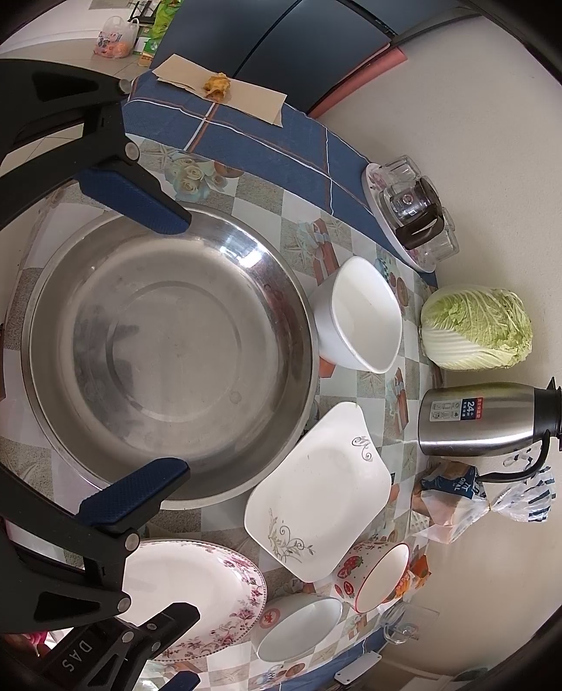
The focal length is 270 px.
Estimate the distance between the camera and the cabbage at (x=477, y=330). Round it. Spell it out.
Thirty centimetres.
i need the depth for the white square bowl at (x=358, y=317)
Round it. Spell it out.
Thirty-one centimetres.
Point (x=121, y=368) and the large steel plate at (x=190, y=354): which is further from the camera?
The large steel plate at (x=190, y=354).
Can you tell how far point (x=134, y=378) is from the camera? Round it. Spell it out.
Eighteen centimetres.
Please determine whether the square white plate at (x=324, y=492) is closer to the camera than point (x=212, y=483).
Nope.
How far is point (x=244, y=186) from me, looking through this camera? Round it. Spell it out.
Twenty-six centimetres.
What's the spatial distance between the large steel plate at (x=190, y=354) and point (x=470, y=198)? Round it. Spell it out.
Seventy-two centimetres.
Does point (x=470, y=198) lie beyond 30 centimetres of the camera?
Yep.
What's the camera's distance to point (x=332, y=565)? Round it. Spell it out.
Twenty-one centimetres.
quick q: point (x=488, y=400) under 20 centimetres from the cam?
Nope.
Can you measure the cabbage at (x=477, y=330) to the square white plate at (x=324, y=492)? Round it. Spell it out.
Thirty-two centimetres.
